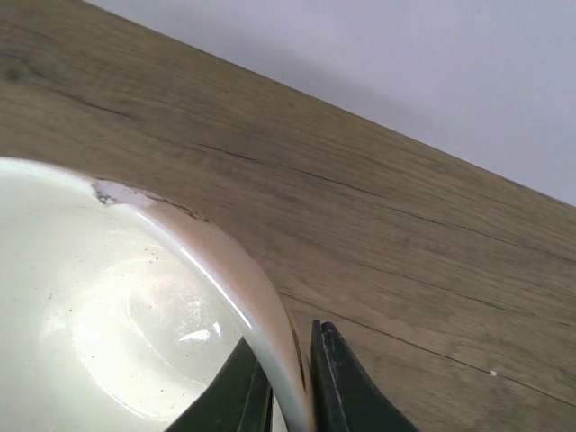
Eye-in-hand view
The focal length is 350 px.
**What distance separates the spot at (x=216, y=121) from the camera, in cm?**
Maybe 28.8 centimetres.

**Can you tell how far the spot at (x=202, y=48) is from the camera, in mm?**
Roughly 308 millimetres from the viewpoint.

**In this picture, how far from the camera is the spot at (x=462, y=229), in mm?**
The camera is 292 millimetres from the spot at (x=462, y=229).

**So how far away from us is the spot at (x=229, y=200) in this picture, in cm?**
Maybe 26.8 centimetres.

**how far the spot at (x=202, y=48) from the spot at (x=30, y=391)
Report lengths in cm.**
roughly 28.3 centimetres

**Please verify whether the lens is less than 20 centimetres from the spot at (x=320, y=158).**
No.

